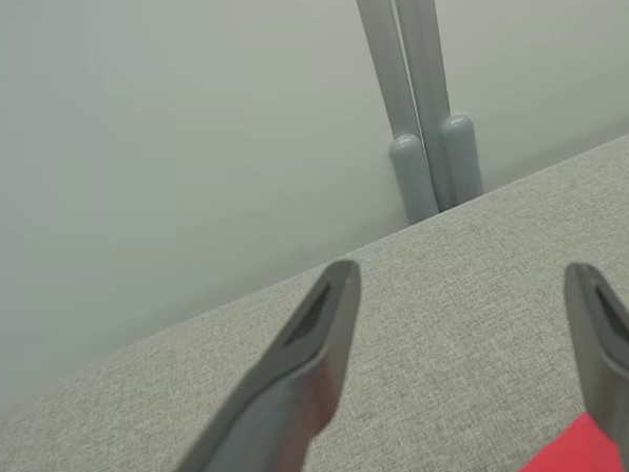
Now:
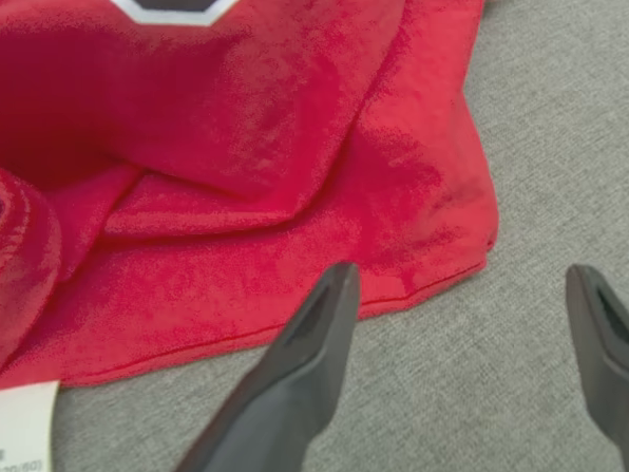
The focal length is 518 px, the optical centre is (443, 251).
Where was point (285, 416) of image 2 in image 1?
on the gripper
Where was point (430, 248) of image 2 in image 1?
out of view
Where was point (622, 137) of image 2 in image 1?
out of view
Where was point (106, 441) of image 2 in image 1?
out of view
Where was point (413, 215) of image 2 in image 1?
out of view
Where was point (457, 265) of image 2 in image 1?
out of view
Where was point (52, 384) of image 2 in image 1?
out of view
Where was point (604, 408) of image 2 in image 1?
on the gripper
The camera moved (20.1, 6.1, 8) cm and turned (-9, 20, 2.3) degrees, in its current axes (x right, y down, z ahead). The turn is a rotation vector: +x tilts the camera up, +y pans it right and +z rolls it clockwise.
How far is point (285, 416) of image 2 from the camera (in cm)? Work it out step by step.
In image 1: it moves with the camera, so can't triangulate
Depth by eye ≈ 7.3 cm
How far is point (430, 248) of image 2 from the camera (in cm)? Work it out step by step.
In image 1: out of view, so can't triangulate
Depth by eye ≈ 15.5 cm
